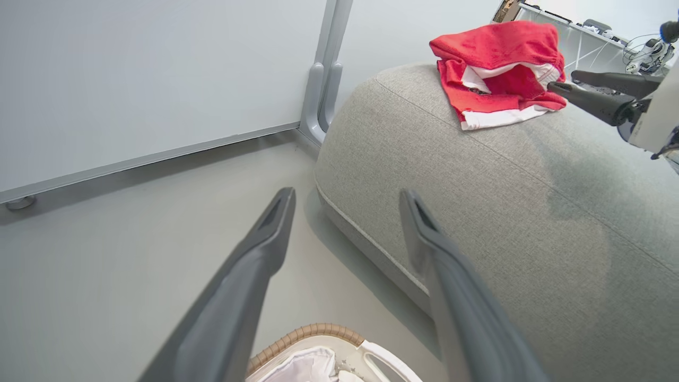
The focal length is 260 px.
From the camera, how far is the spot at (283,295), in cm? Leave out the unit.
42.4

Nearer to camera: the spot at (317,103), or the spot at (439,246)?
spot at (439,246)

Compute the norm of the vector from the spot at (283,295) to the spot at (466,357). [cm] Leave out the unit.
41.7

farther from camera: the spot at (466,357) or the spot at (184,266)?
spot at (184,266)

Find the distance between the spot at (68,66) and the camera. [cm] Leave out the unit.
31.1

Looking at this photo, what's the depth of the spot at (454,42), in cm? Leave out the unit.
36.8

